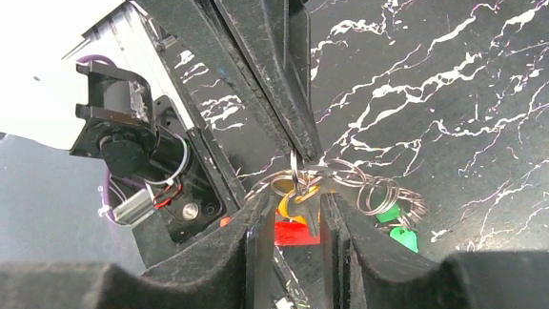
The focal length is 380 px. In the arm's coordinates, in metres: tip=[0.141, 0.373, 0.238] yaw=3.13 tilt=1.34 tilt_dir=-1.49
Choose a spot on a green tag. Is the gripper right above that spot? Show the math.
Green tag: pixel (395, 212)
Spot straight below the gripper: (375, 268)
Error right in the image: about 0.023 m
Error up in the image: about 0.049 m
Image right, in the arm's axes = (cos(yaw), sin(yaw)) = (cos(3.13), sin(3.13)) = (-1.000, 0.012)
Image up, in the arm's axes = (-sin(yaw), cos(yaw)) = (-0.012, -1.000)
Move = error right * image right + error up * image up = 0.023 * (-1.000, 0.012) + 0.049 * (-0.012, -1.000) = (-0.024, -0.049) m
Target = tip + move = (0.141, 0.373) + (-0.024, -0.049) = (0.117, 0.324) m
Distance to move = sqrt((-0.024)^2 + (-0.049)^2) = 0.055 m
Lined up (within 0.02 m)? 0.055 >= 0.02, so no
